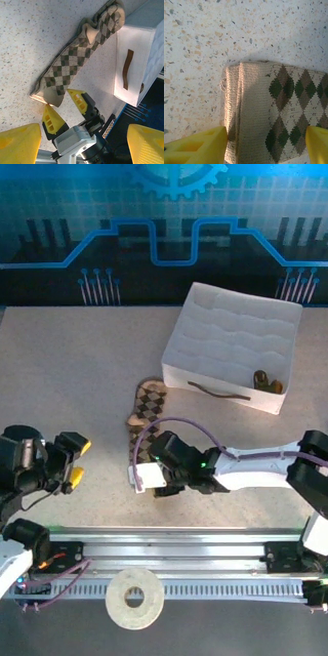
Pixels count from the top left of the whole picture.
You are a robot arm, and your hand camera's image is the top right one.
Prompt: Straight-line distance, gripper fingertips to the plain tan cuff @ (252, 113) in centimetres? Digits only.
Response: 1.7

